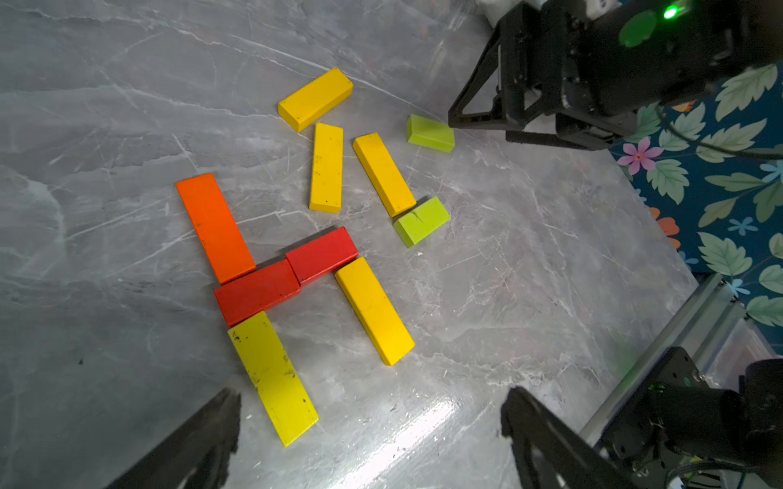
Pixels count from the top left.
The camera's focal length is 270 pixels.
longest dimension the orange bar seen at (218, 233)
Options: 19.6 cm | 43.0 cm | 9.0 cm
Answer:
9.0 cm
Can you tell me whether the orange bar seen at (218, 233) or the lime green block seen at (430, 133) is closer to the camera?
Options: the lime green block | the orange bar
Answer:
the orange bar
